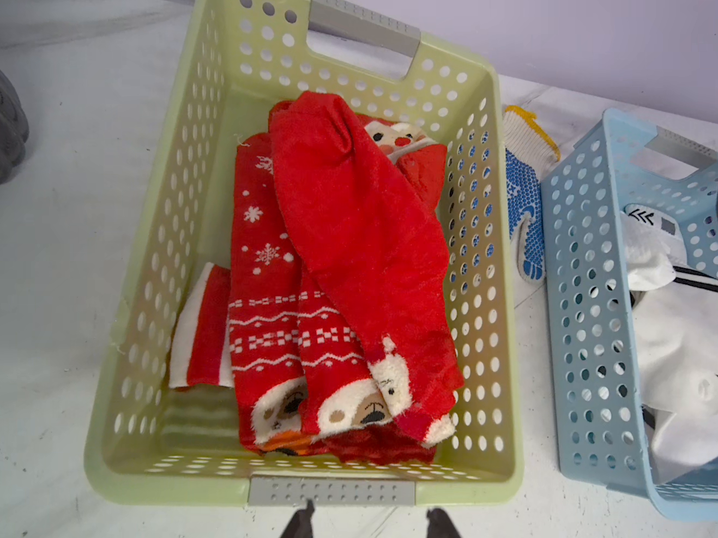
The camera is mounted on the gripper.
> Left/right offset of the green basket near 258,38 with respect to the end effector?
left by 0.083 metres
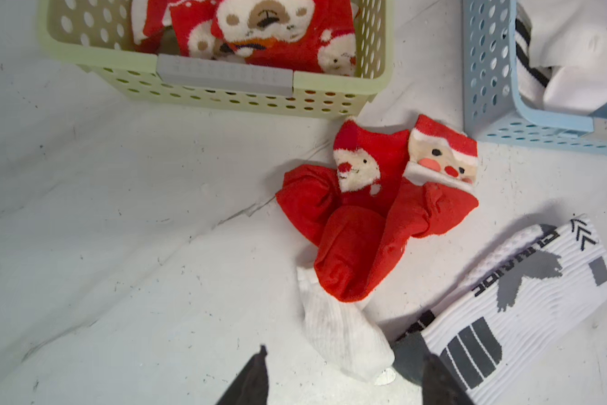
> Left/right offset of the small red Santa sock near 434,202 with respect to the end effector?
right by 0.063 metres
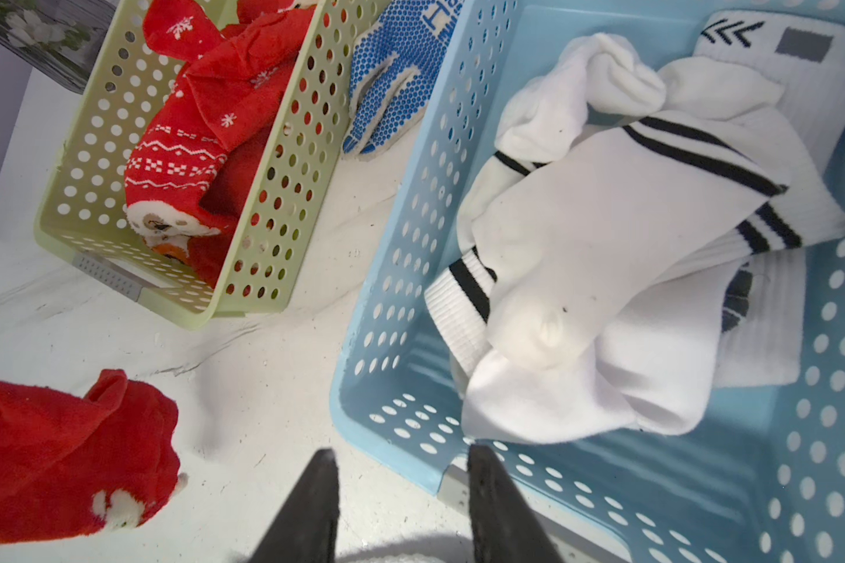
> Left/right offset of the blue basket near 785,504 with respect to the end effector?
right by 0.171 metres
